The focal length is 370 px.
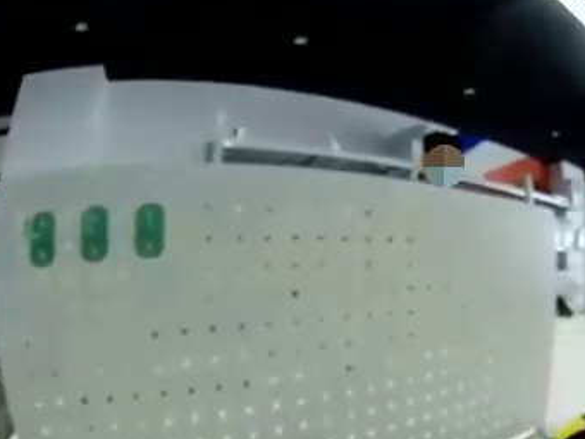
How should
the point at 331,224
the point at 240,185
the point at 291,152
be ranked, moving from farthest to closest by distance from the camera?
the point at 291,152 → the point at 331,224 → the point at 240,185

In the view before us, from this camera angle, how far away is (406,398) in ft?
1.148

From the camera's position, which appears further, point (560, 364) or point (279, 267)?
point (560, 364)

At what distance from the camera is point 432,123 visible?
350.1 centimetres

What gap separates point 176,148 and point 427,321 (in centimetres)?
266.8

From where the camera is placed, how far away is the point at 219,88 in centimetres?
287.2

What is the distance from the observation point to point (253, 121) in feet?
9.634

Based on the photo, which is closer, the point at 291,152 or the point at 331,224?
the point at 331,224

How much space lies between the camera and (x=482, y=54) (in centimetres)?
253.6

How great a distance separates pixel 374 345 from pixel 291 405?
4.09 inches

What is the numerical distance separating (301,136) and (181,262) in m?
2.852

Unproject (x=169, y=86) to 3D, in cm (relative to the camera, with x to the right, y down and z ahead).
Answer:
(-104.4, -109.3, 273.9)

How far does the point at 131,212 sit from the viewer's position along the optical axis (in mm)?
294

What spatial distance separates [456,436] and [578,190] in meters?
5.170

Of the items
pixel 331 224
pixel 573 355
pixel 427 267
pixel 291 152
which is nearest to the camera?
pixel 331 224

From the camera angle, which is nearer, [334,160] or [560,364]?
[560,364]

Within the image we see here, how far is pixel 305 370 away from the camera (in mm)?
321

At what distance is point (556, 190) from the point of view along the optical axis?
156.91 inches

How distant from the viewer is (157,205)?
0.301 m

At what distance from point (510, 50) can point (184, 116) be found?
2.625 metres

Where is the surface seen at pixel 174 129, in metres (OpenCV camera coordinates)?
(-0.947, -0.720, 2.729)

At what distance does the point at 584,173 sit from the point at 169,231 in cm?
572.2

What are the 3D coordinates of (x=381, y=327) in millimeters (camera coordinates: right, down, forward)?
(88, 109, 351)
